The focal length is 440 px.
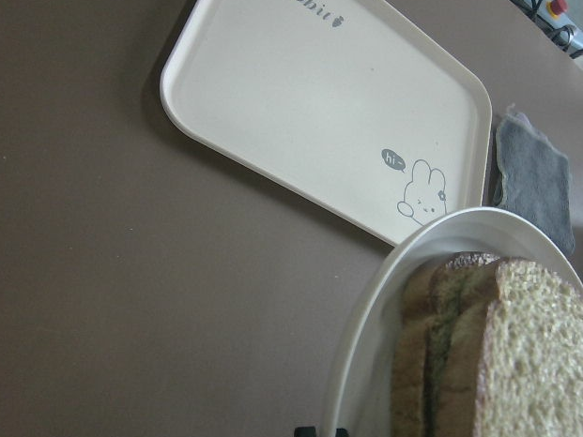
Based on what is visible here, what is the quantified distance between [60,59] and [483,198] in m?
0.376

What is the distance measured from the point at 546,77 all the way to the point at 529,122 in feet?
0.329

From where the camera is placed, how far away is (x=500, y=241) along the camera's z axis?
0.231 meters

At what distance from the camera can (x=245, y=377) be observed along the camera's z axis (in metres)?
0.276

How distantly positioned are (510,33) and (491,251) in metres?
0.417

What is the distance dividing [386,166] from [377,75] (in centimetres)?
9.0

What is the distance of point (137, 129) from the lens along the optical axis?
0.284 m

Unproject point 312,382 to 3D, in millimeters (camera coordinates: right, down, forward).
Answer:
(14, 112, 297)

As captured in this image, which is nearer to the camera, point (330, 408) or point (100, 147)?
point (330, 408)

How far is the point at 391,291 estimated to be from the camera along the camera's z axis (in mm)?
192

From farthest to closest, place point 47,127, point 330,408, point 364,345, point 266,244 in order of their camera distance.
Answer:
point 266,244 > point 47,127 > point 364,345 > point 330,408

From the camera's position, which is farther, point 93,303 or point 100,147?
point 100,147

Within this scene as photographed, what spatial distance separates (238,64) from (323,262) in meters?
0.163

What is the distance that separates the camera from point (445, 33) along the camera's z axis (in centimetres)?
46.7

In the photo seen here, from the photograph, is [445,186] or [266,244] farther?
[445,186]

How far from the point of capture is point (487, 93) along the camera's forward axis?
0.474m

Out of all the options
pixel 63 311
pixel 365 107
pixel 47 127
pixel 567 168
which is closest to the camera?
pixel 63 311

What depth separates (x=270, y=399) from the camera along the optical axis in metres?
0.279

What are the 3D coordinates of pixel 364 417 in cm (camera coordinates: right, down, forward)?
(2.9, 7.9, 17.1)

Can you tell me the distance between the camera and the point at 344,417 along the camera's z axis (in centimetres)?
16.8

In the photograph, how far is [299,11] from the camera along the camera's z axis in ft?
1.232

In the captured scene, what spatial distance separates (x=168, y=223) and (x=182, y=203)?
0.017 meters

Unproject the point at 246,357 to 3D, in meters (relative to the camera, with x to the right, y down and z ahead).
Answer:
(-0.029, 0.089, 0.279)
